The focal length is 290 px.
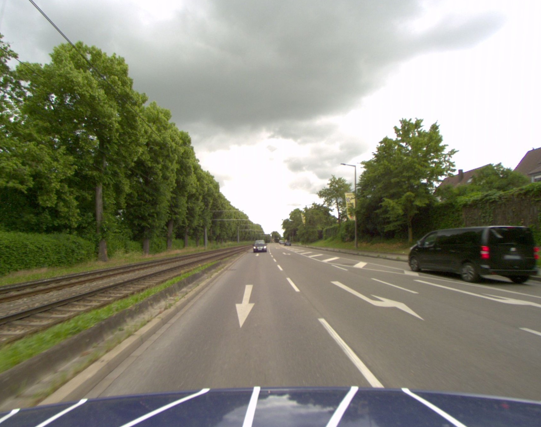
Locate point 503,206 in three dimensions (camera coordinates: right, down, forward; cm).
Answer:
(1426, -32, 1865)

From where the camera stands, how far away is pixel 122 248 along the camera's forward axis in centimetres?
2365

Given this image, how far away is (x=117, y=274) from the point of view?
16422 millimetres

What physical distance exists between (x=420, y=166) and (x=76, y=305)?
2551 centimetres

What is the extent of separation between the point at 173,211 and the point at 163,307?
31394 millimetres

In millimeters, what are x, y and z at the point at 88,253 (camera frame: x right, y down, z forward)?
(-12262, 2697, 18596)

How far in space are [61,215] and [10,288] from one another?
737 cm

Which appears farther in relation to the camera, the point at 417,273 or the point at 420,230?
the point at 420,230

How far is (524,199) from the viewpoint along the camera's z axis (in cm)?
1718

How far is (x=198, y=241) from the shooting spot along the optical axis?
5216cm

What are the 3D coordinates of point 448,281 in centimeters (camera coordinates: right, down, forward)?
(668, 262, 1105)

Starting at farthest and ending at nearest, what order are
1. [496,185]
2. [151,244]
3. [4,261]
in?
[151,244] > [496,185] > [4,261]

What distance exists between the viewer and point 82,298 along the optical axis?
8.61m

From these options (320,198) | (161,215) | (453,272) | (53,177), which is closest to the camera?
(453,272)

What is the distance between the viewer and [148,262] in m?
23.6

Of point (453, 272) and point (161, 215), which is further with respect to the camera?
point (161, 215)

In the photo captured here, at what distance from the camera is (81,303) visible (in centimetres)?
834

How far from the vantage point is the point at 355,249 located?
37458 mm

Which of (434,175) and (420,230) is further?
(420,230)

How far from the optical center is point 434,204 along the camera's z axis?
27.3m

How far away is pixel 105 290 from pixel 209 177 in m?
42.6

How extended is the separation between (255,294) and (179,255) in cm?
2539

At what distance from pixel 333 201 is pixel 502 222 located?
36.1 m
